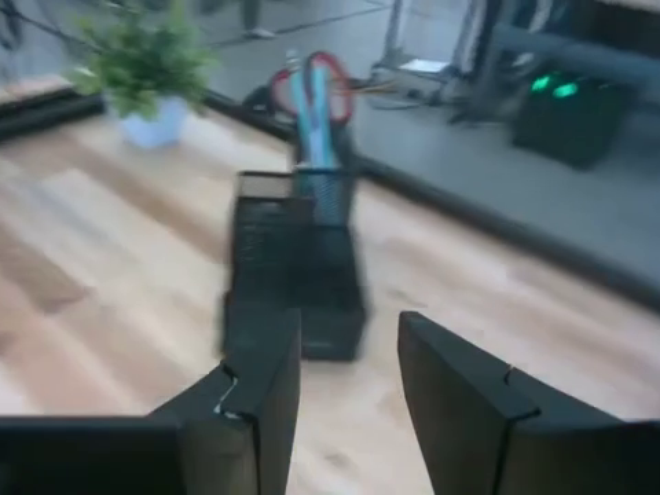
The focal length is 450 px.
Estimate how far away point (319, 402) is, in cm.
31.0
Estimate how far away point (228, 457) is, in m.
0.044
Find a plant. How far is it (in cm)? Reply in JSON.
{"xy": [147, 61], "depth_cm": 47.5}
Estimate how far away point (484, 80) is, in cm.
288.5
